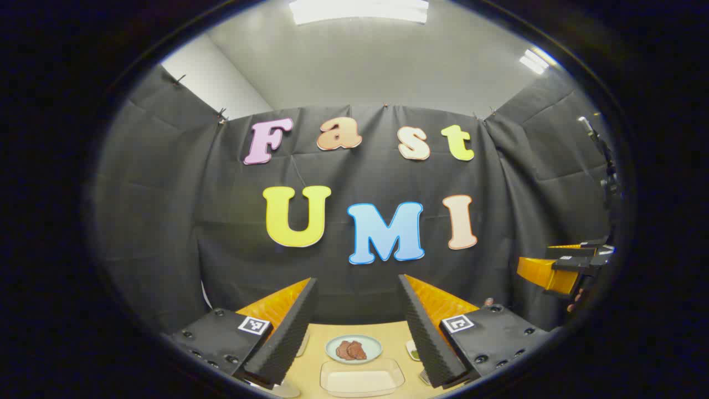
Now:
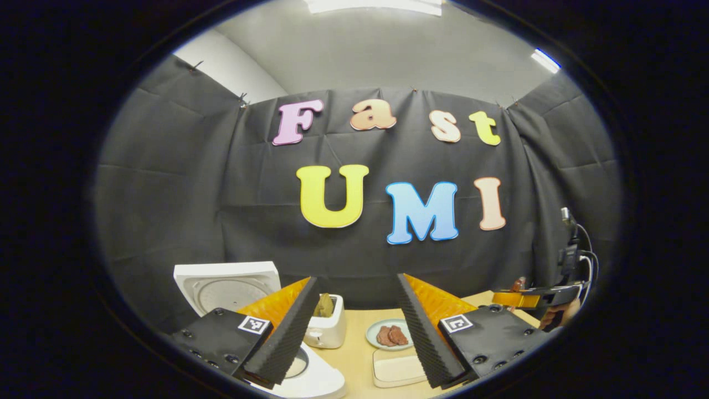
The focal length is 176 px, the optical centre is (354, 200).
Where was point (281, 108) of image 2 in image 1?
[254, 127]
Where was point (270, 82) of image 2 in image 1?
[253, 95]
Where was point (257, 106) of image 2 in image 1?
[234, 122]
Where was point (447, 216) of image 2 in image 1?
[411, 236]
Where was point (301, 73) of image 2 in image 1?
[284, 87]
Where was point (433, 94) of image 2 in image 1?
[405, 109]
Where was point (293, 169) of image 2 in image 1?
[260, 189]
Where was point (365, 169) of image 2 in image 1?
[328, 191]
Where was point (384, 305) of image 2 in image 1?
[346, 321]
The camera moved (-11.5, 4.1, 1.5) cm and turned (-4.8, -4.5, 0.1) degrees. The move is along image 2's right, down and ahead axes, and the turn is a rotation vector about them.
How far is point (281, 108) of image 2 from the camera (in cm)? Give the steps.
Same point in image 1: (254, 127)
Lens distortion: too large to triangulate
Depth by eye ≈ 92.8 cm
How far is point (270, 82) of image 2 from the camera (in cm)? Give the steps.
Same point in image 1: (253, 95)
Lens distortion: too large to triangulate
Depth by eye ≈ 181.9 cm
